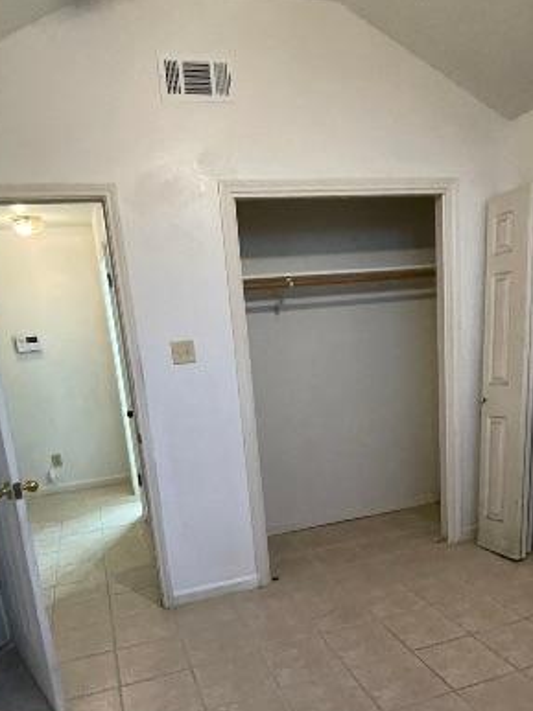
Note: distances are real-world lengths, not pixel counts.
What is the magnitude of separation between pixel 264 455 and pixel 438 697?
6.35 feet

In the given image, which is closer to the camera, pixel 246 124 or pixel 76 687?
pixel 76 687

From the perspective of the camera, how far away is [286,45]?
2848 millimetres

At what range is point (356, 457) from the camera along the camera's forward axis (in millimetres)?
3719

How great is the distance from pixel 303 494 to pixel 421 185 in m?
1.98

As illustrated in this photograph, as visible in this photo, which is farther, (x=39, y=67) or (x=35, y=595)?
(x=39, y=67)

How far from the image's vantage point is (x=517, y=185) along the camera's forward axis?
3144mm

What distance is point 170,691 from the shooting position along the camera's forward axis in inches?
77.7

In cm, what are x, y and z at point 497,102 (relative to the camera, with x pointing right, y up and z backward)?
(119, 124, -312)

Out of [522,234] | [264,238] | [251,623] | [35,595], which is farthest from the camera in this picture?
[264,238]

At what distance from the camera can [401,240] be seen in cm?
377

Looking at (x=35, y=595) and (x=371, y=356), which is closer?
(x=35, y=595)

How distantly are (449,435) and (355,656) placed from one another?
1505 mm

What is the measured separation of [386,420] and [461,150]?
166 centimetres

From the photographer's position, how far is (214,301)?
8.98ft

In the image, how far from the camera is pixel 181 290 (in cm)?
268

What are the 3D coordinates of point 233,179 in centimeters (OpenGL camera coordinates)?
(-15, 76, -275)

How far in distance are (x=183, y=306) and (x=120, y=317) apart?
0.30 m

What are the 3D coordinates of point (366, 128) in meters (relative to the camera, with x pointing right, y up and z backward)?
(0.50, 1.06, -2.97)

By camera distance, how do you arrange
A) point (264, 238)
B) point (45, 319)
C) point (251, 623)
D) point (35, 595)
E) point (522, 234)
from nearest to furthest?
point (35, 595), point (251, 623), point (522, 234), point (264, 238), point (45, 319)

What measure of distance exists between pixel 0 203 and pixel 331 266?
1.91 metres

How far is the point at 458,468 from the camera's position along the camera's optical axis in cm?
318

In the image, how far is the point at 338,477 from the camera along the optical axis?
3.68 m
